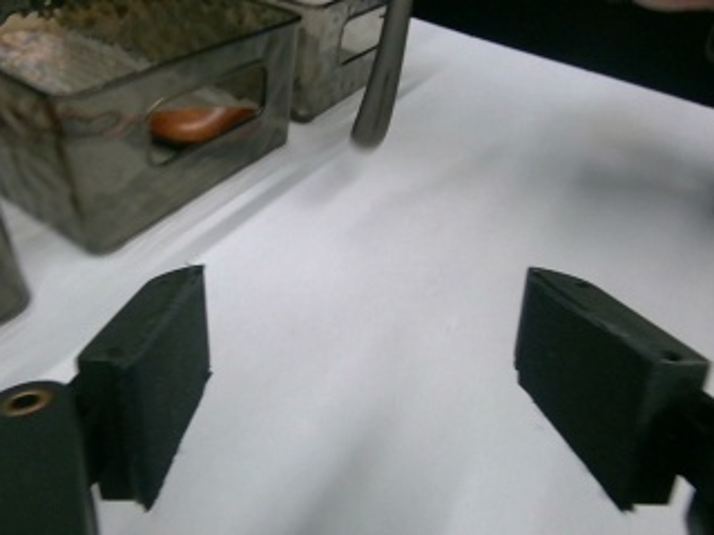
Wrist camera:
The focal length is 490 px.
How far does the spot at pixel (x=36, y=36) sit from the spot at pixel (x=204, y=400), in cm? Round it. Spell it out. Thirty-six centimetres
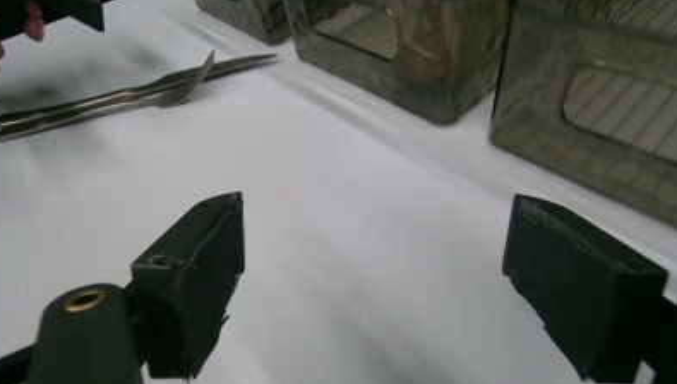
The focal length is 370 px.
How far does the spot at pixel (x=242, y=19) sit from the spot at pixel (x=455, y=326), in cm? Round it. Spell it out. Thirty-one centimetres
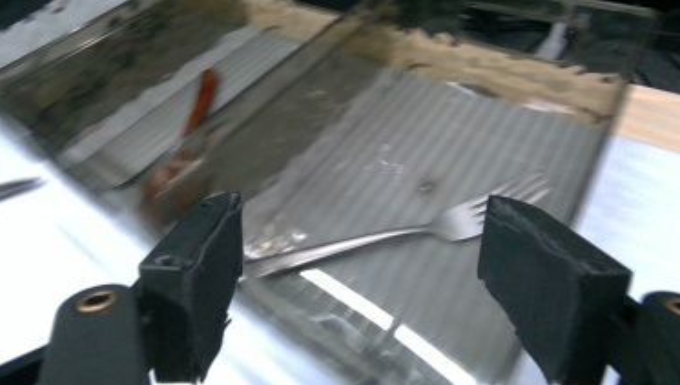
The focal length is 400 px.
How far does the spot at pixel (x=558, y=24) sit from the spot at pixel (x=511, y=143), in cm? Round it. Spell it out. Eight centimetres
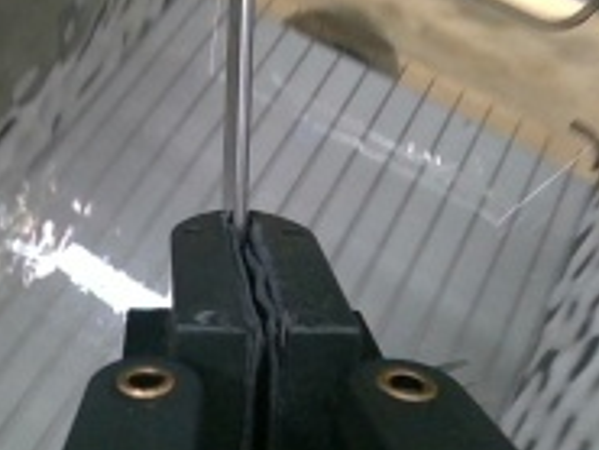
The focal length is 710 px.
How far does the spot at pixel (x=212, y=98) sit from the spot at pixel (x=361, y=263), in cm? Round it. Spell it out. Seven centimetres
